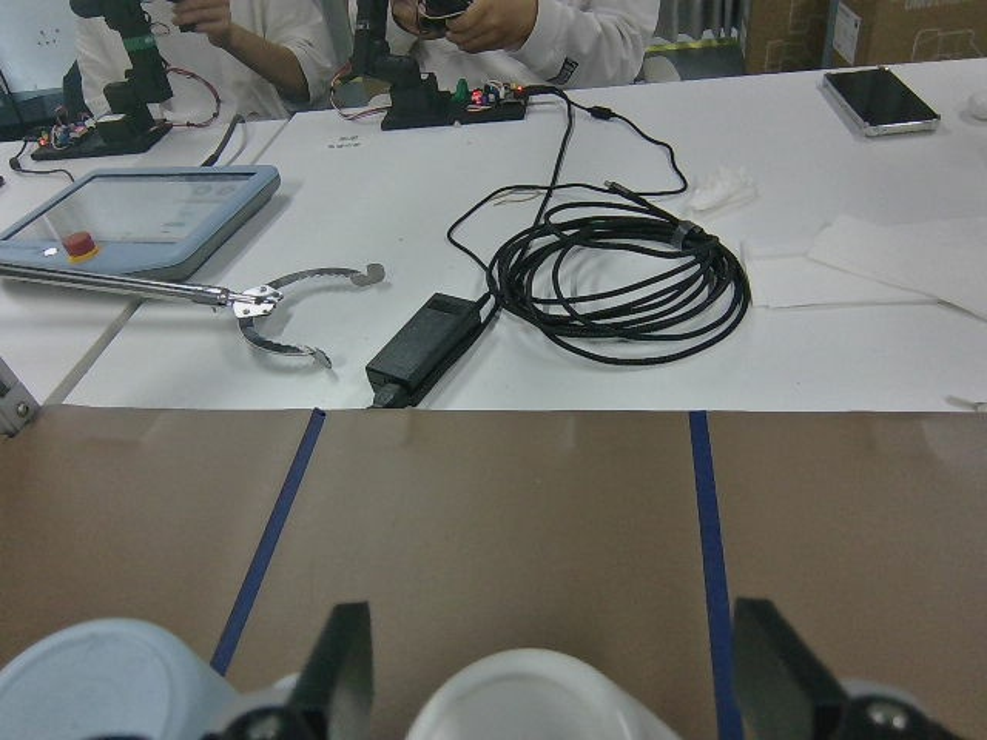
Looking at this photo, what's the depth of the white cup seen at (543, 694)? Tell me briefly.
7.3 inches from the camera.
What's the image-vertical offset of the white cup seen at (543, 694) from the gripper's line in the wrist camera? Tell me briefly.
Go 1.2 inches down.
